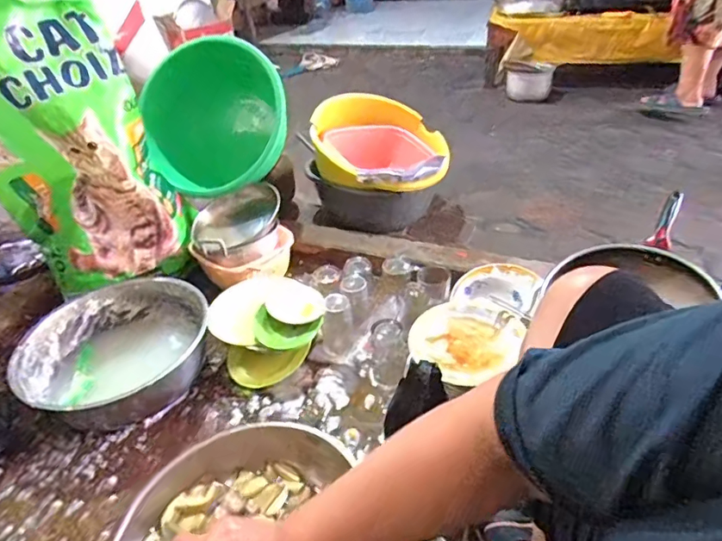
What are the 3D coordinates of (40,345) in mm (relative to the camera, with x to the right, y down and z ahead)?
(-673, 156, 1035)

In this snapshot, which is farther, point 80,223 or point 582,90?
point 582,90

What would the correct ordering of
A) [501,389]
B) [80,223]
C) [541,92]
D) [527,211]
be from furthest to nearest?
1. [541,92]
2. [527,211]
3. [80,223]
4. [501,389]

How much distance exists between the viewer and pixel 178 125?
1.792 m

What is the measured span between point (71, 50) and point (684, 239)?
157.2 cm

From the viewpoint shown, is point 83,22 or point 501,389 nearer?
point 501,389

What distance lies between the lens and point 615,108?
2120 mm

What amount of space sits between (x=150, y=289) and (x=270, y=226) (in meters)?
0.316

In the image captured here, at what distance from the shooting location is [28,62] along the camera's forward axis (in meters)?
0.957

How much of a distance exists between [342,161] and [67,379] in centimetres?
83.9

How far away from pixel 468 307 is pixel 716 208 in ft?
3.177

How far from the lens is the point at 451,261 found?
1.257 meters

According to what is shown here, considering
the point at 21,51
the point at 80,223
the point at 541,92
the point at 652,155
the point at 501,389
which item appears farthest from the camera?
the point at 541,92

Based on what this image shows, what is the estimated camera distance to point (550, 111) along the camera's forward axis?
218.5 centimetres

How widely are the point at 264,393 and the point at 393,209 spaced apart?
80.4 centimetres

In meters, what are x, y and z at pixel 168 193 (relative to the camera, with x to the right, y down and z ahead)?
(-0.479, -0.192, 1.228)

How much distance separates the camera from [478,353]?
0.933m

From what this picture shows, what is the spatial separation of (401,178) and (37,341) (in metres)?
0.928

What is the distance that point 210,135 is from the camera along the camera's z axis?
5.925 ft

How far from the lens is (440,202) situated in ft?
5.492

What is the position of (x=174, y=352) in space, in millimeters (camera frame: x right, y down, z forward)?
(-420, 185, 1111)

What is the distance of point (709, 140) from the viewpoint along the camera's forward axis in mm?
1838

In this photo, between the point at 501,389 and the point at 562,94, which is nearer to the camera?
the point at 501,389
